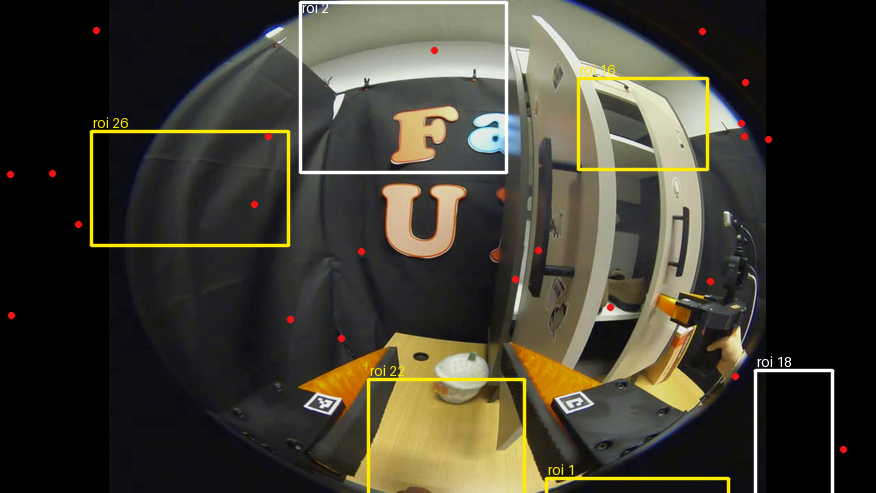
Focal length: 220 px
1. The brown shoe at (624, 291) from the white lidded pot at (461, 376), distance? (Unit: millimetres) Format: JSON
{"value_mm": 469}
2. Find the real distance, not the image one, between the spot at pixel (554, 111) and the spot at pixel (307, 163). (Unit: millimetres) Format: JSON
{"value_mm": 972}
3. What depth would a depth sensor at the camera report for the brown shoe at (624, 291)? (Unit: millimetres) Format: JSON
{"value_mm": 376}
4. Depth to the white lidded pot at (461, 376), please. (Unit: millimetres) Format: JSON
{"value_mm": 448}
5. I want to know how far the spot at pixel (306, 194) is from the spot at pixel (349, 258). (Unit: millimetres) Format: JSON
{"value_mm": 383}
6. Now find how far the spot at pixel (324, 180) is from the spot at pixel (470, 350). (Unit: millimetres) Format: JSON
{"value_mm": 1101}
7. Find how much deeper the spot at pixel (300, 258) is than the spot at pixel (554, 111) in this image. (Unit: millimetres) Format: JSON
{"value_mm": 564}
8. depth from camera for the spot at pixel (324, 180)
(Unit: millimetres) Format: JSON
{"value_mm": 932}
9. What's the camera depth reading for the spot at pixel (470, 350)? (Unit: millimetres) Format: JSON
{"value_mm": 791}
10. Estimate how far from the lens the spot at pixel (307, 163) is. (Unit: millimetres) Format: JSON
{"value_mm": 795}
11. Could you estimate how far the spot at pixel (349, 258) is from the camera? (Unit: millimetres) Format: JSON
{"value_mm": 936}
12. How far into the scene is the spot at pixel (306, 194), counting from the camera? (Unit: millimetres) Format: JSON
{"value_mm": 803}
